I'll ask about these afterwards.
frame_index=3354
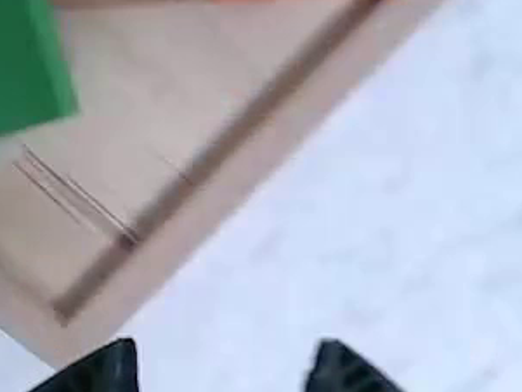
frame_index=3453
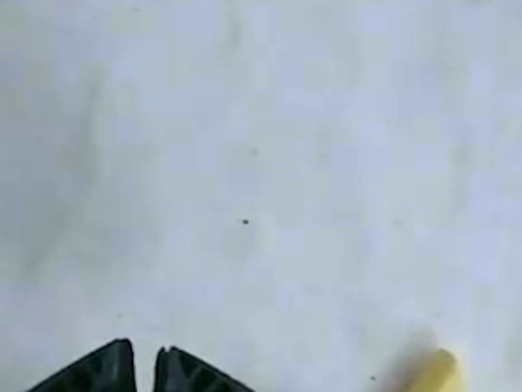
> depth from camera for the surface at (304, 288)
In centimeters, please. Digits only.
16.0
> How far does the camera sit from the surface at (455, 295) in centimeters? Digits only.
16.5
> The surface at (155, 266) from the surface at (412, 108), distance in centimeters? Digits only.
5.8
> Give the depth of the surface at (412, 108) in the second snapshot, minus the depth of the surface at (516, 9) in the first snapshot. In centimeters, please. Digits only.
-3.6
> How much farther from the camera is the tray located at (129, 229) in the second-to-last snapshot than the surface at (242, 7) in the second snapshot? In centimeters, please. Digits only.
3.7
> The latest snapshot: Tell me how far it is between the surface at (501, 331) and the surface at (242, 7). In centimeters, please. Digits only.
8.4
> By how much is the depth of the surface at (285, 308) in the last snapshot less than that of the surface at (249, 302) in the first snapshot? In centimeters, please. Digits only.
4.1
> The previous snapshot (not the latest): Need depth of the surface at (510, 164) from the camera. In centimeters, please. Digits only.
20.3
